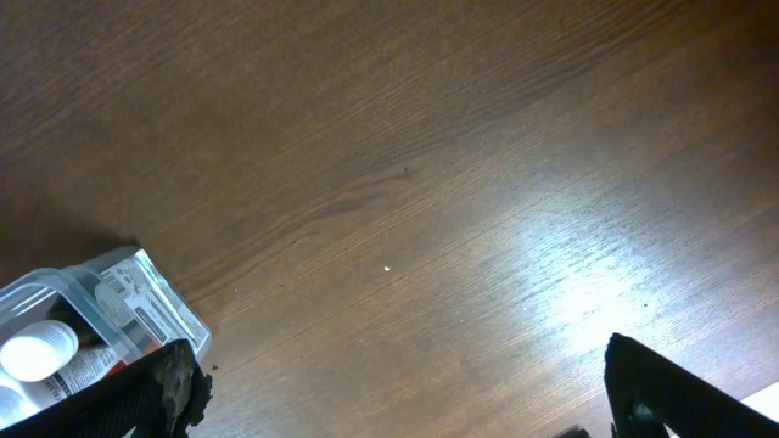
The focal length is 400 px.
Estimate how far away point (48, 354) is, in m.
0.22
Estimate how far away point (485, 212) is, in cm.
34.0
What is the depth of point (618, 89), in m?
0.32
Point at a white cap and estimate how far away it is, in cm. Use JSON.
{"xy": [41, 347], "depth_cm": 22.2}
